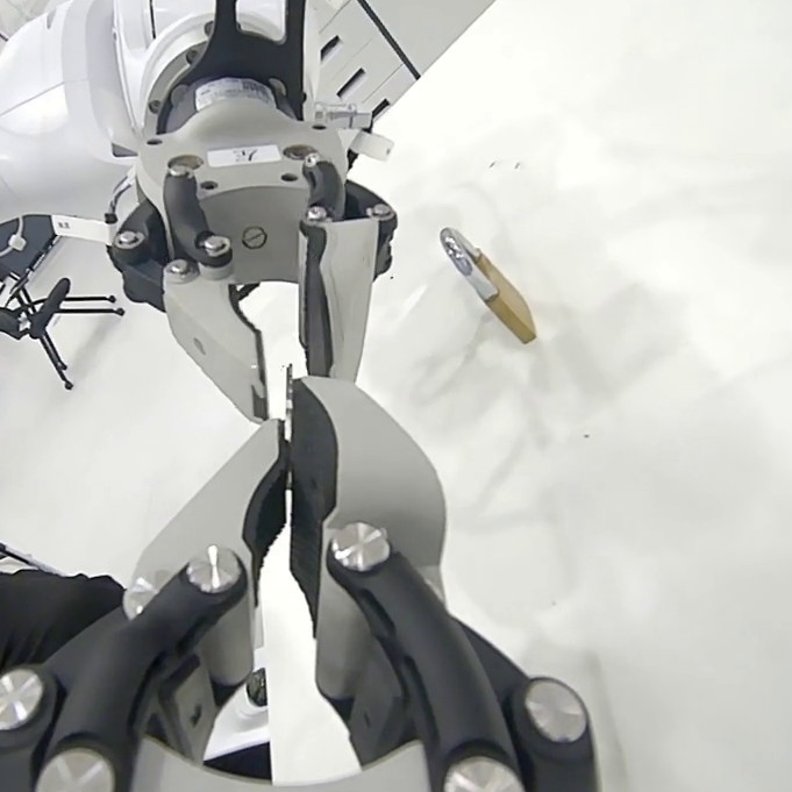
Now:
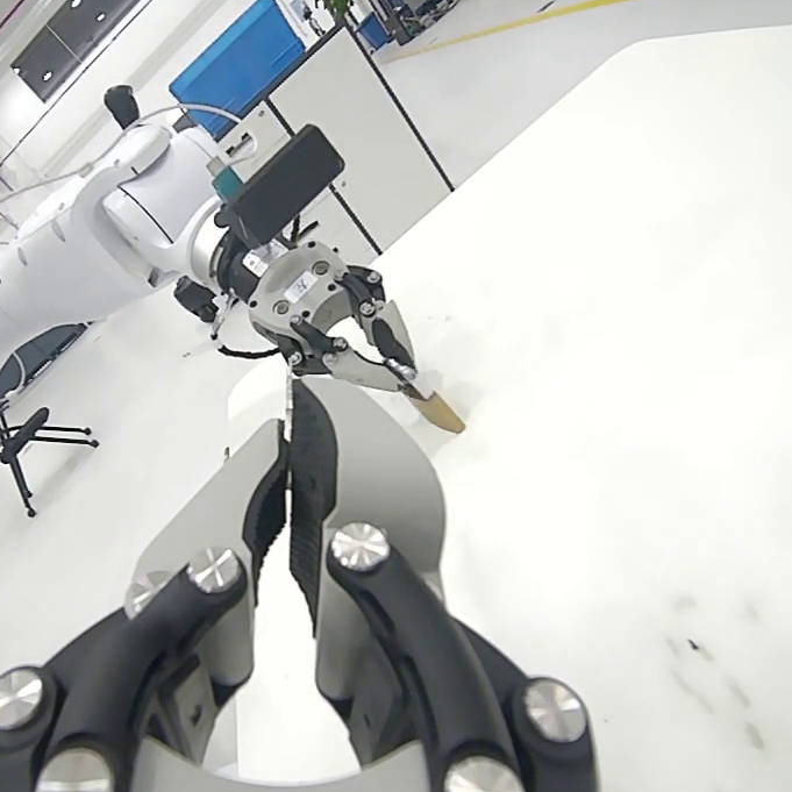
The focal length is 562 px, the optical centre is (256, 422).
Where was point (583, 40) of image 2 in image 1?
out of view
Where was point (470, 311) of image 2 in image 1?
[549, 157]
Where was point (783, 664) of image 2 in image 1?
out of view
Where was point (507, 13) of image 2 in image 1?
out of view
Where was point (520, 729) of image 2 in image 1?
on the gripper
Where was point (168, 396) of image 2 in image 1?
hidden
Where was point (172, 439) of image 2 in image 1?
hidden
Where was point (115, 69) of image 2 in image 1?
out of view
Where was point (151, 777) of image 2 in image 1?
on the gripper
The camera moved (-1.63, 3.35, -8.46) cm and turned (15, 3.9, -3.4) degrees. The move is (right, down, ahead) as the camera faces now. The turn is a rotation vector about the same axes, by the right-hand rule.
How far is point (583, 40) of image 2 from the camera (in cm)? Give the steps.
Match in image 1: out of view, so can't triangulate
Depth: about 269.0 cm
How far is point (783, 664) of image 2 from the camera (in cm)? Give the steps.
Match in image 1: out of view, so can't triangulate
Depth: about 17.0 cm
